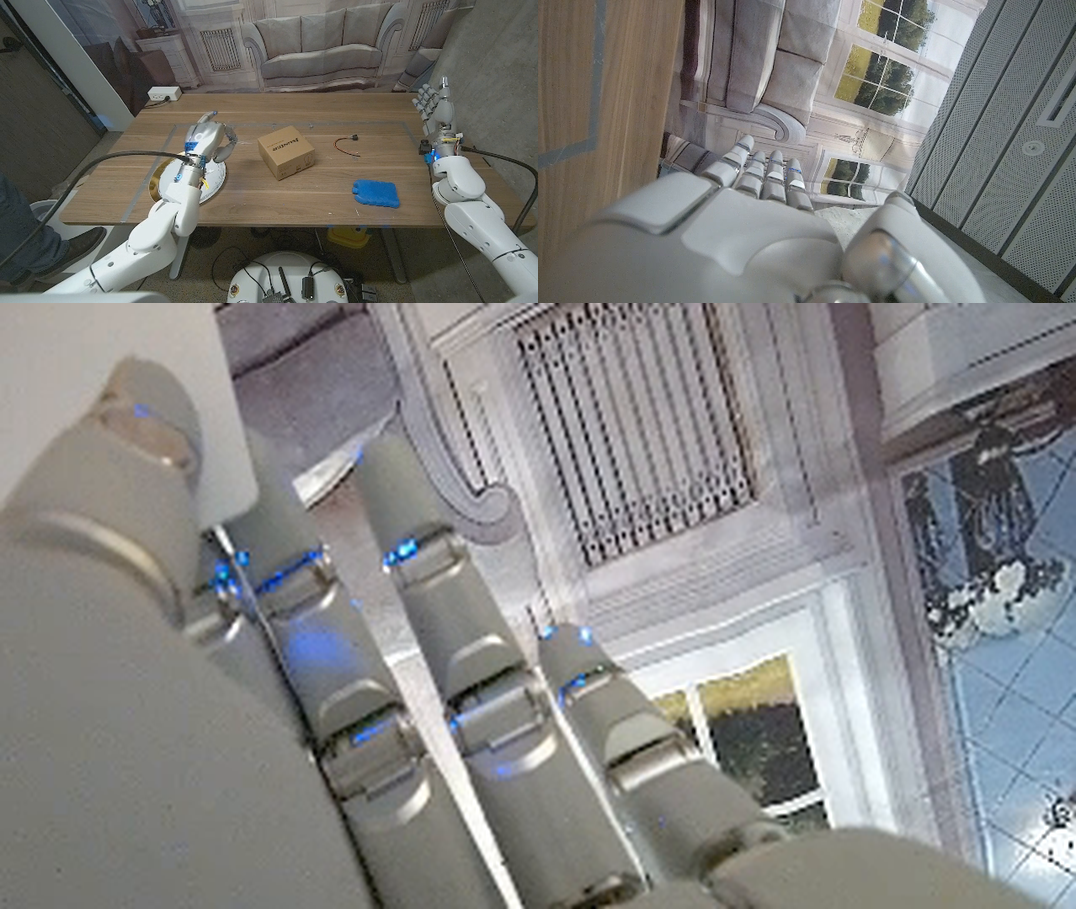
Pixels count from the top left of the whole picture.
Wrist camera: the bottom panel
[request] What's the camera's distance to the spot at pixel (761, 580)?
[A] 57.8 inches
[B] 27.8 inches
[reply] [B]
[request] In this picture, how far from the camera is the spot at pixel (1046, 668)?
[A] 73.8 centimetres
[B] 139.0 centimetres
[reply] [A]
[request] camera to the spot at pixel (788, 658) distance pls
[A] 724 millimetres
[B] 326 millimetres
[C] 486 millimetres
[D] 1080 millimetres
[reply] [A]
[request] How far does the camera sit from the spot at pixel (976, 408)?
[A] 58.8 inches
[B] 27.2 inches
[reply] [B]
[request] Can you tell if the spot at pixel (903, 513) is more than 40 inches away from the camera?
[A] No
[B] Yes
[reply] [A]
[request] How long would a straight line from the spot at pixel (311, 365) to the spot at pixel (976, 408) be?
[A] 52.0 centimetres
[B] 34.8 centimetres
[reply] [A]
